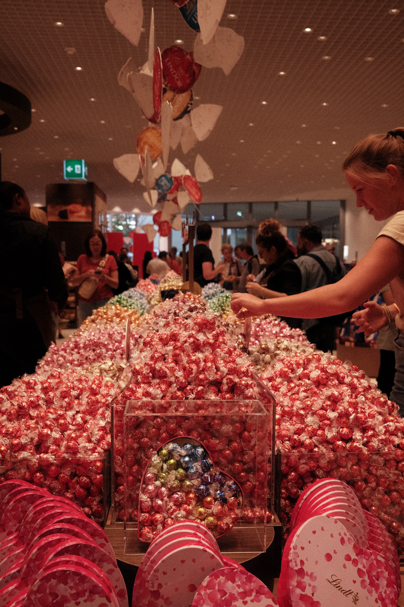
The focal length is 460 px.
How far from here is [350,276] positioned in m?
1.06

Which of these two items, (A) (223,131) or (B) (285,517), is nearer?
(B) (285,517)

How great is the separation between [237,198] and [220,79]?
10963 mm

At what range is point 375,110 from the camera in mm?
7621

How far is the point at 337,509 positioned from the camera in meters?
0.79

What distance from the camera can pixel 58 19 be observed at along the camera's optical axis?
4836mm

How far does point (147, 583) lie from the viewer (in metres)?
0.69

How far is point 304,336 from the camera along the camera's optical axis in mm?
2357

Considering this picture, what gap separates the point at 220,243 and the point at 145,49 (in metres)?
13.3

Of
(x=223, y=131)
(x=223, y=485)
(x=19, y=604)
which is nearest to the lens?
(x=19, y=604)

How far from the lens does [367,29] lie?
5.00 m

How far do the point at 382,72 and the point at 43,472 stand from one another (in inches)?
263

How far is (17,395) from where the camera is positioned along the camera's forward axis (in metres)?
1.28

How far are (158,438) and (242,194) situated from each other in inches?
618

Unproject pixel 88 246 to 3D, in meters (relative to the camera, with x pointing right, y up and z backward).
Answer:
(-1.11, 0.56, -4.55)

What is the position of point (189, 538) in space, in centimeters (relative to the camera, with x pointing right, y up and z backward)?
(-2, -36, -71)

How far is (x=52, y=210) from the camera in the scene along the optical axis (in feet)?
39.1

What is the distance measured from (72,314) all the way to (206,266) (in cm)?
699

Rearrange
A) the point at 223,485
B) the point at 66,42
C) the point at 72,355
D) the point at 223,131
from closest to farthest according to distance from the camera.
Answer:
the point at 223,485 < the point at 72,355 < the point at 66,42 < the point at 223,131

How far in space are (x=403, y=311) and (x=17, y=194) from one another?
1.98 m

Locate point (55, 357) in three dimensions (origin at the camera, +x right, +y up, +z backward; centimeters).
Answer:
(-63, -23, -200)

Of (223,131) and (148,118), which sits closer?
(148,118)

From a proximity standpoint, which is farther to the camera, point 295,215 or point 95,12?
point 295,215
